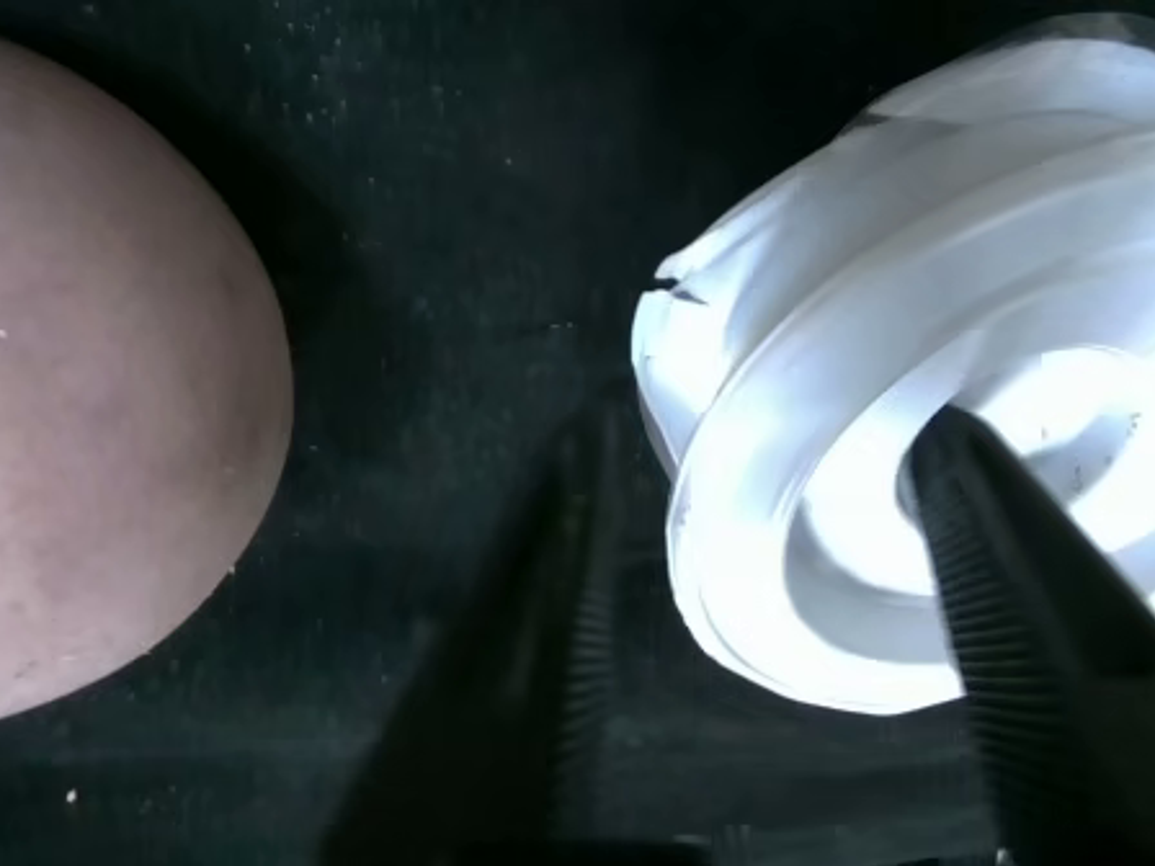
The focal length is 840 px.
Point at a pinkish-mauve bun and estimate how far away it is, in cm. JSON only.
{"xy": [42, 387], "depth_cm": 6.5}
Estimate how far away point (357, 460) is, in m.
0.130
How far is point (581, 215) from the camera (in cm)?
10.7
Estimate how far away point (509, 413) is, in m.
0.128
